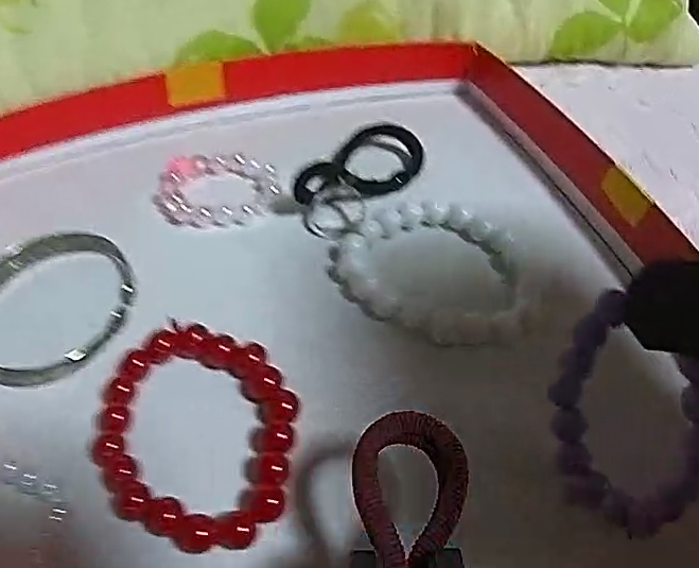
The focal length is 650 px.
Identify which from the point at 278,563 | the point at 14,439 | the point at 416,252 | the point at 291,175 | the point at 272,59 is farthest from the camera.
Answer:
the point at 272,59

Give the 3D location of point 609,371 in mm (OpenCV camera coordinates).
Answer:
(81, 25, 191)

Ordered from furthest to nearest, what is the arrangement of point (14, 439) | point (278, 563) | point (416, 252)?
point (416, 252) → point (14, 439) → point (278, 563)

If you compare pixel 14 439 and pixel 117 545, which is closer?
pixel 117 545

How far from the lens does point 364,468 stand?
13.1 cm

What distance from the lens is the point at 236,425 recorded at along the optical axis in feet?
0.556

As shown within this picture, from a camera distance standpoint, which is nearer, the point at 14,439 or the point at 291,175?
the point at 14,439

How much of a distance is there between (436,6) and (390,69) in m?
0.054

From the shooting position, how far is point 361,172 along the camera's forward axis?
26.0 centimetres

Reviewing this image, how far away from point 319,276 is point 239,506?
0.279 feet

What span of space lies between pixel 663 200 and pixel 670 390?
0.127 metres

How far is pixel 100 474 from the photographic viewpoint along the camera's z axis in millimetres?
158

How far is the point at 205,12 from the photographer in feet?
0.931

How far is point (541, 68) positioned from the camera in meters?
0.377

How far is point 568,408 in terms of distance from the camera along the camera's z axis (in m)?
0.173

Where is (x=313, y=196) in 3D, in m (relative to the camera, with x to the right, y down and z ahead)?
(-0.013, -0.031, 0.232)

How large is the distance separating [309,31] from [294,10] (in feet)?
0.045

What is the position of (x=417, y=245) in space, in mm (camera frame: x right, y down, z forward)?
(23, -14, 227)

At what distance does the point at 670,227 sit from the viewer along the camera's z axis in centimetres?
20.6

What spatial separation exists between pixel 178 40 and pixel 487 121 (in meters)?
0.149

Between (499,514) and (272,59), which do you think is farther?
(272,59)

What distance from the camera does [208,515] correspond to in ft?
0.493

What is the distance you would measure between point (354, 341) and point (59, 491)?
95 millimetres
